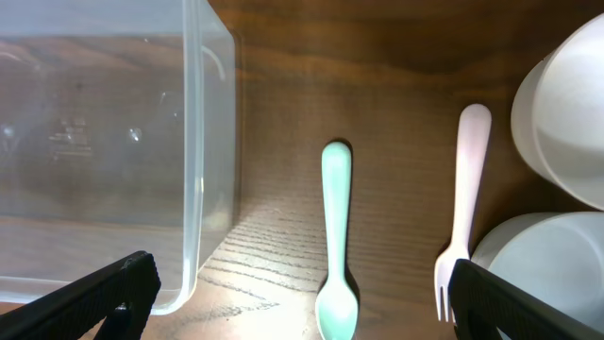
* **the container at (118,66) fingertip range:** 24.6 cm
